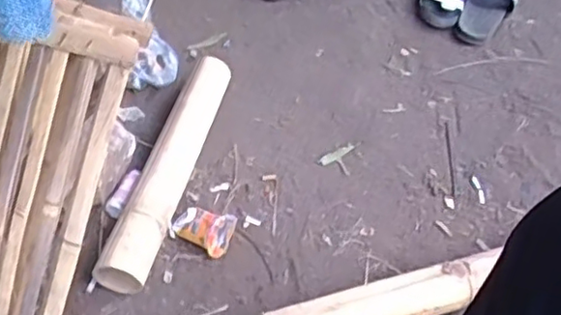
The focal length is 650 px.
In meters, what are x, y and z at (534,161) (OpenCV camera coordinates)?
(0.465, 0.008, 1.253)

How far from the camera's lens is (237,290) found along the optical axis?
1.00 m

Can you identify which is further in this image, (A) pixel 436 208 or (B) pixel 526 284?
(A) pixel 436 208

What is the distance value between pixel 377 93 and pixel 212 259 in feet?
1.71

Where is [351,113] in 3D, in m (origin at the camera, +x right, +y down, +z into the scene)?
(0.138, -0.086, 1.299)

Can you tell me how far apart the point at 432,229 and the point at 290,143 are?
0.29 m

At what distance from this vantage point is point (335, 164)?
1.21m

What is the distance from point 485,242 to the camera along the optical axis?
112.5cm

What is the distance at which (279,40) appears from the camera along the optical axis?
1355 mm

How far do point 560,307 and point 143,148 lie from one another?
0.82 metres

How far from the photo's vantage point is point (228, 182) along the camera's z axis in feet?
3.77

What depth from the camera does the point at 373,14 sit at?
4.813ft

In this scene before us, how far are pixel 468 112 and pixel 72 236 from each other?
87.5cm

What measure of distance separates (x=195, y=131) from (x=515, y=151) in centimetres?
60.4

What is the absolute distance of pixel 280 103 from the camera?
1.26 m

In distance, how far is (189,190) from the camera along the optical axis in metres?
1.11

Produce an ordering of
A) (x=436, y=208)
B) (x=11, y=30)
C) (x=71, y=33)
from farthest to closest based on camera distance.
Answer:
(x=436, y=208)
(x=71, y=33)
(x=11, y=30)

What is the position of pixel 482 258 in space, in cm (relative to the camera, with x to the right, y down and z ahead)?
(30.0, 15.1, 101.0)

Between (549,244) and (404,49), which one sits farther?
(404,49)

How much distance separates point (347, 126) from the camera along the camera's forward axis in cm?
127.2

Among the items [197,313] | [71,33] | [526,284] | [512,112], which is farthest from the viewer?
[512,112]

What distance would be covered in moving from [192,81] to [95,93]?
17.78 inches
